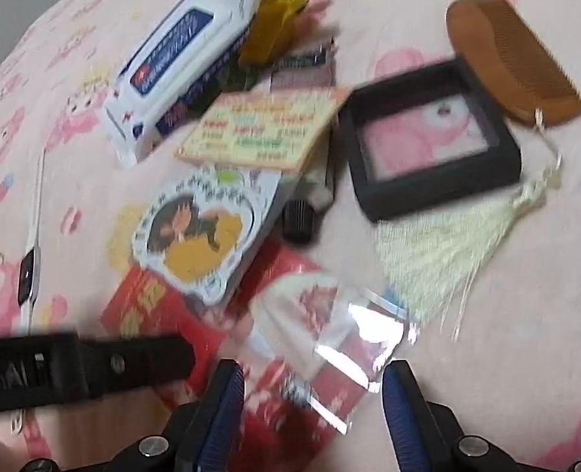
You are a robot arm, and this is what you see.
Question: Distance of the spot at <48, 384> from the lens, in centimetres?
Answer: 7.9

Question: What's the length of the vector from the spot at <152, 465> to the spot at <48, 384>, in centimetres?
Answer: 3.5

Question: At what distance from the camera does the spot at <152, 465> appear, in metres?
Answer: 0.067

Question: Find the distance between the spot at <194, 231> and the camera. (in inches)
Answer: 7.4

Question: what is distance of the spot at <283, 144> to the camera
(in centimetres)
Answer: 18.3

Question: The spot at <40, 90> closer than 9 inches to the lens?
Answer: No.

